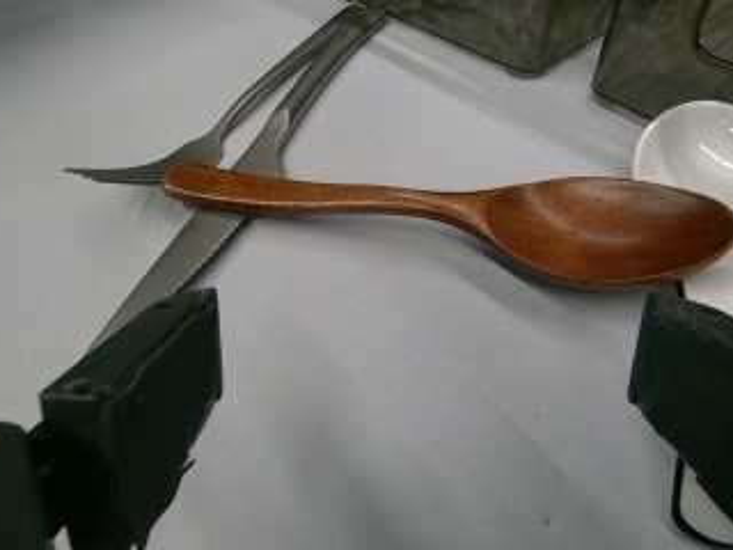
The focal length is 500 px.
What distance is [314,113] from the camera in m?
0.224

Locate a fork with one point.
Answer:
(175, 156)

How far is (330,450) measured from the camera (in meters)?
0.127

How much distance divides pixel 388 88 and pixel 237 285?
0.123 m

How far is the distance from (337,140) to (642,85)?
4.69 inches

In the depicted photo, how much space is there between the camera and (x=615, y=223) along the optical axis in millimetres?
140

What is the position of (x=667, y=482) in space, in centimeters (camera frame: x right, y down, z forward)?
(7.0, 4.8, 11.3)

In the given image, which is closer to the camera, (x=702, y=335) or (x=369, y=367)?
(x=702, y=335)

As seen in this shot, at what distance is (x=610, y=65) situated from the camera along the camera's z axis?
0.627 ft

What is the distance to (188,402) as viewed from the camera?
78mm

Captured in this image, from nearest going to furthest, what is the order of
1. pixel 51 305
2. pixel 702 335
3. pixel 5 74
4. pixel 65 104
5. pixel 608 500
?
pixel 702 335, pixel 608 500, pixel 51 305, pixel 65 104, pixel 5 74

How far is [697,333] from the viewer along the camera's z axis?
71 mm

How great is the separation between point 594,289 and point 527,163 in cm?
6.1

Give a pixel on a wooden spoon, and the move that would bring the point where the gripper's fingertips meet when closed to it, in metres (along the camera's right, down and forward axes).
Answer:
(530, 216), offset (0.038, -0.024, 0.036)

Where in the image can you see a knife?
(200, 230)

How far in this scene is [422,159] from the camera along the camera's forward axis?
0.195 meters

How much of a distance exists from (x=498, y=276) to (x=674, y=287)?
50mm

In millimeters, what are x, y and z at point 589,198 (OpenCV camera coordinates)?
(66, -23, 146)

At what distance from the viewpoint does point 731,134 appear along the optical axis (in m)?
0.158

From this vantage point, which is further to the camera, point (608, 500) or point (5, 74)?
point (5, 74)

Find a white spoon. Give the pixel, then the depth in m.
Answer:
[720,156], 0.159 m
